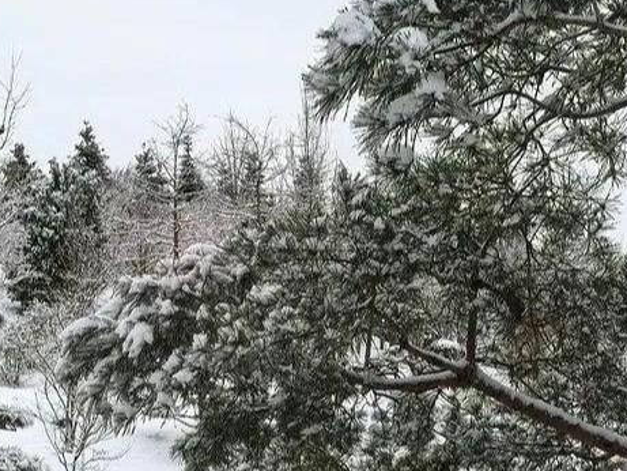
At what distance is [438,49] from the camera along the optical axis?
2.91 meters

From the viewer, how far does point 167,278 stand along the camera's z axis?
188 inches

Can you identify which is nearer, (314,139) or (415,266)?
(415,266)

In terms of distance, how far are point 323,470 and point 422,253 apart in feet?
3.14

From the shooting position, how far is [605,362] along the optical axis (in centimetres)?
523

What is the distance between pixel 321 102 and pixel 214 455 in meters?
2.14

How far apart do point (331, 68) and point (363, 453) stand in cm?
249

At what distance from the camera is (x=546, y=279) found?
4919 mm

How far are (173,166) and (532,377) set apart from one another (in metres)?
18.0

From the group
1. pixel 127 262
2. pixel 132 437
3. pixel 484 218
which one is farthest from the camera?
pixel 127 262

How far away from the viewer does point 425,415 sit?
5.26 m

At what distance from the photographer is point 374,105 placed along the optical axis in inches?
123

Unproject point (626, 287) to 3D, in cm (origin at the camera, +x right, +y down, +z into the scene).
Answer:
(138, 23, 503)

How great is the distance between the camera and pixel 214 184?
2409 centimetres

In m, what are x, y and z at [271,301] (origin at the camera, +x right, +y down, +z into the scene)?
(-0.17, 0.26, 4.37)

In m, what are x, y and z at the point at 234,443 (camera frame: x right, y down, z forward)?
(-0.33, 0.86, 4.61)

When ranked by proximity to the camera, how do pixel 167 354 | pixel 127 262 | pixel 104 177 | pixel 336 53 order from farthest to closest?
pixel 104 177
pixel 127 262
pixel 167 354
pixel 336 53

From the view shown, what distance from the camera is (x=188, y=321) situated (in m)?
4.76

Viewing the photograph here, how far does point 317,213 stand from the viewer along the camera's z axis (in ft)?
14.2

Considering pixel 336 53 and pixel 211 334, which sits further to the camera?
pixel 211 334

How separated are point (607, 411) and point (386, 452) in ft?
3.69

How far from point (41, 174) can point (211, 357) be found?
1010 inches

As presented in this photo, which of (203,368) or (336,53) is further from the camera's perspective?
(203,368)
